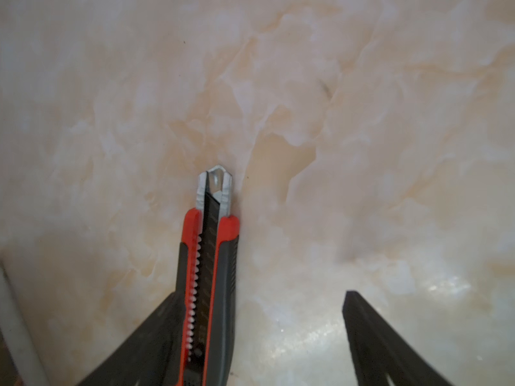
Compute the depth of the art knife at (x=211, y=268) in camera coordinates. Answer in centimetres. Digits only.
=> 11.8
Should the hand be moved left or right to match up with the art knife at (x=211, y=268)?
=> left
